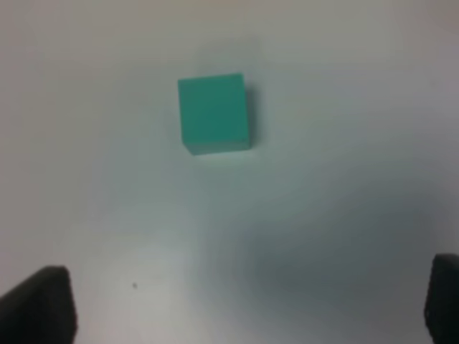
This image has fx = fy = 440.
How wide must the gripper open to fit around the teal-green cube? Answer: 40 mm
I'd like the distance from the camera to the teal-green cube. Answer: 261 mm
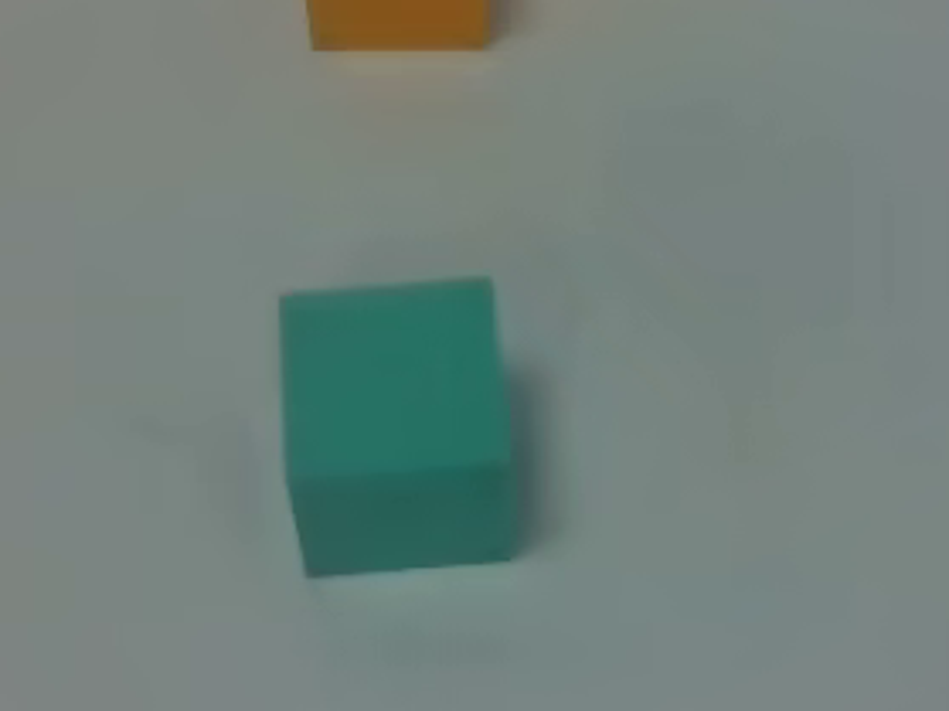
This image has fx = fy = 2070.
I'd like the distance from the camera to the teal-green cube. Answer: 370 mm
